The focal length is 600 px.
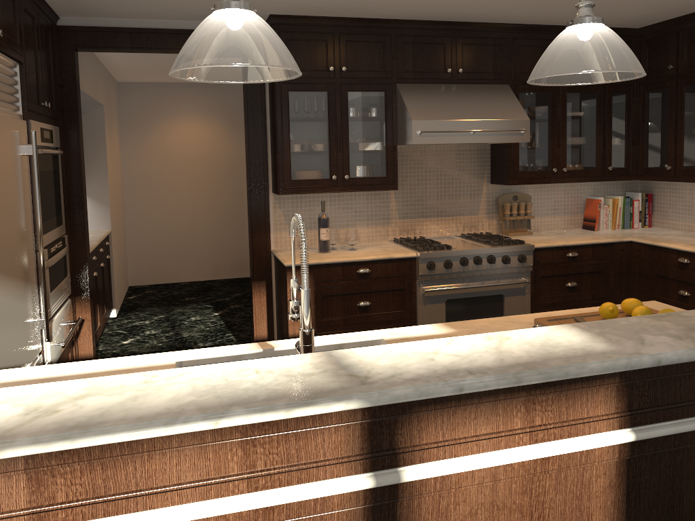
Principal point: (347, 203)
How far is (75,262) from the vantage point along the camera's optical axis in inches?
166

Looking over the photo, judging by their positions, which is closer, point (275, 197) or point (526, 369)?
point (526, 369)

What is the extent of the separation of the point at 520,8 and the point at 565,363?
328cm

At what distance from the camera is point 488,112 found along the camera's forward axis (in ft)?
14.4

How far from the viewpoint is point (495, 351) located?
5.10 feet

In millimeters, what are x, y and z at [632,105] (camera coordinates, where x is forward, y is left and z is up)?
(4992, -2378, 820)

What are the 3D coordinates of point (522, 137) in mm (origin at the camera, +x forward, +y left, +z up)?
(4407, -1285, 490)

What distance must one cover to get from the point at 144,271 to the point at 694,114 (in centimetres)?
633

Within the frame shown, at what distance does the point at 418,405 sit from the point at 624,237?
3.96 m

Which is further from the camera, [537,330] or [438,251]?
[438,251]

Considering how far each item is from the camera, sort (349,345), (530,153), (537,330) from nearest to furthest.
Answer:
1. (537,330)
2. (349,345)
3. (530,153)

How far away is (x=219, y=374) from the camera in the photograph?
1436mm

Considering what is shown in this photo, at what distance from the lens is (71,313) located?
3973mm

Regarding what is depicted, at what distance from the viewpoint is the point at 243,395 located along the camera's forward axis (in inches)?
51.3

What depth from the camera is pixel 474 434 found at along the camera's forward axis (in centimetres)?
140

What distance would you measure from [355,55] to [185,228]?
433 cm

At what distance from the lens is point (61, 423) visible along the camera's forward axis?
1187mm

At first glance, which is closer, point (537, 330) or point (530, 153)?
point (537, 330)

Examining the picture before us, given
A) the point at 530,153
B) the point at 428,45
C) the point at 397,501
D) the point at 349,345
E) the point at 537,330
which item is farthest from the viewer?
the point at 530,153

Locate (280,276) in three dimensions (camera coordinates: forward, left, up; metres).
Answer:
(4.31, 0.48, -0.52)

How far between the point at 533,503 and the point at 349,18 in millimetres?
3527

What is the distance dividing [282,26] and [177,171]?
4.05m

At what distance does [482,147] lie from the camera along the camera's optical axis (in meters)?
4.98
